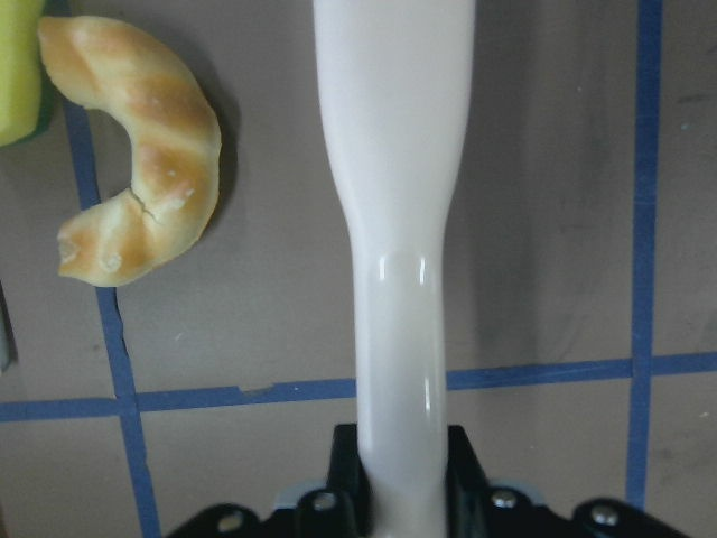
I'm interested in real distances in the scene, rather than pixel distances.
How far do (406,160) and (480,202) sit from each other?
12.6cm

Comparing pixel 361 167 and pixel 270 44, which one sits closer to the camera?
pixel 361 167

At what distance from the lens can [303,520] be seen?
10.7 cm

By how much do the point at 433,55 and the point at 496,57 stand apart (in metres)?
0.124

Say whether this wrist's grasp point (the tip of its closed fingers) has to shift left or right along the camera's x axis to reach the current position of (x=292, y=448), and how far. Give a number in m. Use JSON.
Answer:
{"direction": "left", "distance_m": 0.046}

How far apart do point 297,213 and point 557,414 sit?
0.513ft

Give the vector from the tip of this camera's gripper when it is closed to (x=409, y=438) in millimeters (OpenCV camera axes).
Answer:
(-1, -20, -41)

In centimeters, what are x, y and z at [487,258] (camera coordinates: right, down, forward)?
(5.5, -0.3, 23.4)

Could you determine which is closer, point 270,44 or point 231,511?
point 231,511

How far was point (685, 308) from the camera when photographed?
0.238 metres

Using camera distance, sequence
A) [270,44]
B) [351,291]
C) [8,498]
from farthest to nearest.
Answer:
1. [8,498]
2. [351,291]
3. [270,44]

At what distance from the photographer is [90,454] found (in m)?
0.255

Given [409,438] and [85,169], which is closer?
[409,438]

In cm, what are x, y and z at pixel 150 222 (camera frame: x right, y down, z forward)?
(-8.6, -1.7, 20.9)

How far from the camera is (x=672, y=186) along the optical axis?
0.743ft

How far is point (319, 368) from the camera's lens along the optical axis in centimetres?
24.5

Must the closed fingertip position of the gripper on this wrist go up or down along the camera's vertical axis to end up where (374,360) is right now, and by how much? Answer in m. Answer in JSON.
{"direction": "up", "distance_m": 0.039}

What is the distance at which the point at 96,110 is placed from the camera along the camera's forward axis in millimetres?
223

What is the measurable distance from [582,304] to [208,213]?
0.561ft

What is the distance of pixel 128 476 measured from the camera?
0.258 meters

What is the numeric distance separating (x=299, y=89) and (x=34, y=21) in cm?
10.6

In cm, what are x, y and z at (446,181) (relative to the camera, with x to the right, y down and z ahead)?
(1.8, -1.9, 11.5)

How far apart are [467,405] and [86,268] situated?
0.589 ft

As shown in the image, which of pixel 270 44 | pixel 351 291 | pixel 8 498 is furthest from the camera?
pixel 8 498

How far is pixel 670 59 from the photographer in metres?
0.215

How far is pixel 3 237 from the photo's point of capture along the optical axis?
0.233 m

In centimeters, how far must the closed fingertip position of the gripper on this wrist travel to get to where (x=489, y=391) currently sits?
10.0
